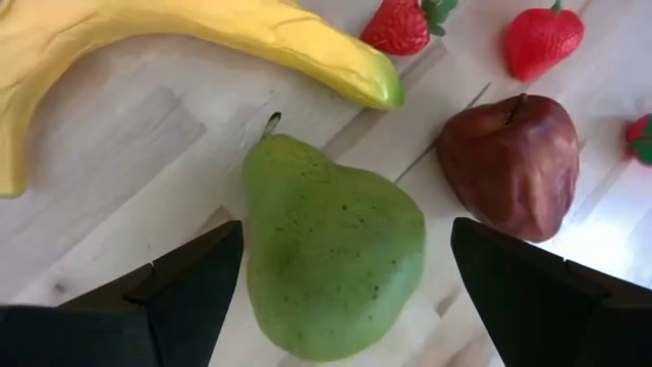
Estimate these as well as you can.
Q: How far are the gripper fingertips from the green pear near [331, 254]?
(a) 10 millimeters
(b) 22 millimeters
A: a
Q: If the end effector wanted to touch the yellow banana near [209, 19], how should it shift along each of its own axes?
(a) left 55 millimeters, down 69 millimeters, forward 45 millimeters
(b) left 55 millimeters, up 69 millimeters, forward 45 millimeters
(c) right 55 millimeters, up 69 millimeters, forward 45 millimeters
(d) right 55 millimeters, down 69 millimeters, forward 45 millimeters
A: b
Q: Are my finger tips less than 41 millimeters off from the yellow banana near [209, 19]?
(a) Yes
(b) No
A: b
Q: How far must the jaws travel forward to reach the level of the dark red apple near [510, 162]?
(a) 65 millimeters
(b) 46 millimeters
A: b
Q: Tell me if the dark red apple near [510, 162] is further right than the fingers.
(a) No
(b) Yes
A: b
